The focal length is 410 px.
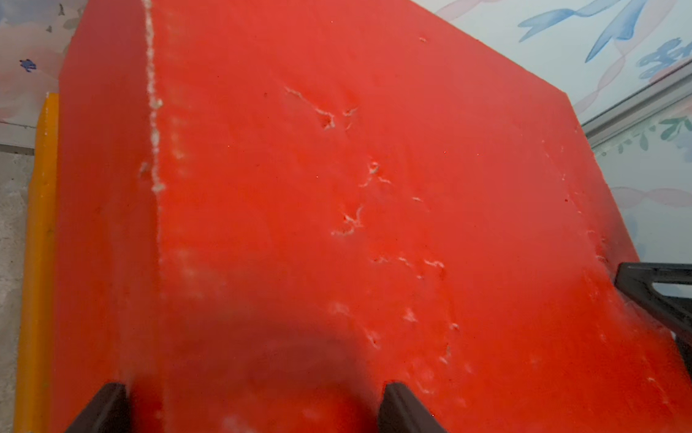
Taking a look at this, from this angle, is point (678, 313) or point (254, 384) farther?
point (678, 313)

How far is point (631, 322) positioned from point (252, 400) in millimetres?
261

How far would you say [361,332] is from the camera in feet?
0.38

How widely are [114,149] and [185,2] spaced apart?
1.68 inches

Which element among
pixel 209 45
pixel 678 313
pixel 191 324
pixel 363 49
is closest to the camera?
pixel 191 324

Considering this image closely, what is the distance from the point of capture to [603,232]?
0.30m

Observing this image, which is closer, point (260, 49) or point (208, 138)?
point (208, 138)

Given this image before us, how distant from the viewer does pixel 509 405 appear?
0.16 m

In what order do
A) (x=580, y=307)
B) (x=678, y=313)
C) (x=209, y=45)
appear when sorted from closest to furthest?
1. (x=209, y=45)
2. (x=580, y=307)
3. (x=678, y=313)

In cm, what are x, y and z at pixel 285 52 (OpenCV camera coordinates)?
(-2.0, -4.9, 12.6)

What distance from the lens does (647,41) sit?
537 millimetres

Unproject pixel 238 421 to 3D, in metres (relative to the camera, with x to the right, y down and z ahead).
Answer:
(-0.022, 0.037, 0.083)

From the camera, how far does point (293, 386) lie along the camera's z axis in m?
0.09

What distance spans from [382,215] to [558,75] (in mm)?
495

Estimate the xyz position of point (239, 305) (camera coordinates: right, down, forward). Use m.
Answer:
(-0.024, 0.018, 0.089)

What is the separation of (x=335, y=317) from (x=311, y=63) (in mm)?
76

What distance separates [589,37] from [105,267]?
0.55m

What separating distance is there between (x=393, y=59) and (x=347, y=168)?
0.222 feet

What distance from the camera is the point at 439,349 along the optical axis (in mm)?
138

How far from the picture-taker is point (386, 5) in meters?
0.19

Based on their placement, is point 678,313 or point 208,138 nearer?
point 208,138

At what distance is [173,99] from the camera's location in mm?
91

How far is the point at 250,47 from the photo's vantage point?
0.12 metres
